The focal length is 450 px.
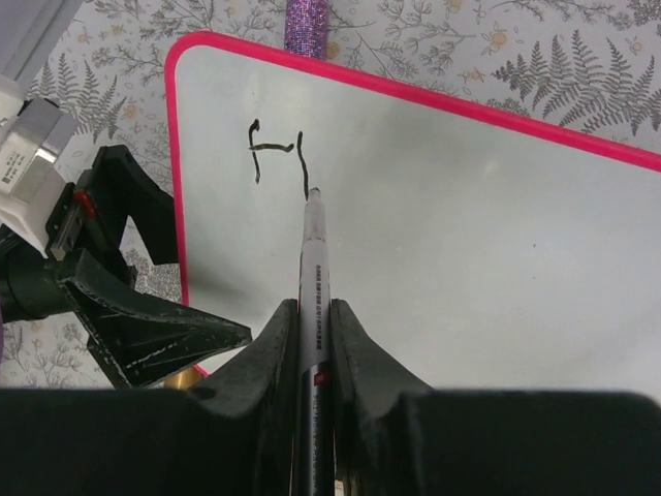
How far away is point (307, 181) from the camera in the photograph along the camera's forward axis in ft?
0.798

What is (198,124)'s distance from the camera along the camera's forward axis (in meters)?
0.240

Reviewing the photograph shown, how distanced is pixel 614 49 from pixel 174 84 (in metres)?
0.415

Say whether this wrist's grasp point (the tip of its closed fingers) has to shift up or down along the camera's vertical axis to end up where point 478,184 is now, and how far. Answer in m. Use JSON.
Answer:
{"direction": "up", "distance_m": 0.050}

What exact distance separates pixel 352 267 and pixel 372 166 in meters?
0.071

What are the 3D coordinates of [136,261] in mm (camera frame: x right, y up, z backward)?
(-199, -14, -452)

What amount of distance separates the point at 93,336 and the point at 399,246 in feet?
0.573

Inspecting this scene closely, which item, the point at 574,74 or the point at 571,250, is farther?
the point at 574,74

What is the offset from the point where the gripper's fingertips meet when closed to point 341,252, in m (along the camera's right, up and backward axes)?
(0.012, 0.017, -0.120)

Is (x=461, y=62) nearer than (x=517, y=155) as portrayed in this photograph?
No

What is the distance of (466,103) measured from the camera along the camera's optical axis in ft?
0.645

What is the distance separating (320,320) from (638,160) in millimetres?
157

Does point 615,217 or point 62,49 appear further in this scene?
point 62,49

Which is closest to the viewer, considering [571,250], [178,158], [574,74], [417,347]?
[571,250]

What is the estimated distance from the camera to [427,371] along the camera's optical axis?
317mm

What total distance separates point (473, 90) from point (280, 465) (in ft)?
1.429

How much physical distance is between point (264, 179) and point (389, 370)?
0.182 metres

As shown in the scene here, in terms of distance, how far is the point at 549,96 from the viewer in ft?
1.408

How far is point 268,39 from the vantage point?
0.464 m

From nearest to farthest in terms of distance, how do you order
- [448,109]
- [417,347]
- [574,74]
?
[448,109]
[417,347]
[574,74]

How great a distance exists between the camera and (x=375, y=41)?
1.484ft

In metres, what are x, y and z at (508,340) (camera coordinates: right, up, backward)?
(0.108, -0.056, -0.273)

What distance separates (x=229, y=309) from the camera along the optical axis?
1.101ft

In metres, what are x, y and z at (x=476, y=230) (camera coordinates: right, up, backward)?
(0.075, 0.009, -0.232)

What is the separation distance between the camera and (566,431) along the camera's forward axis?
0.032 metres

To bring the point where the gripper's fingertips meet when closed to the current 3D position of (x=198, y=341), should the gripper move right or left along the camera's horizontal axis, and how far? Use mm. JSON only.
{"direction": "left", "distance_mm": 77}

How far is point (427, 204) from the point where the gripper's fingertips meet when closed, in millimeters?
108
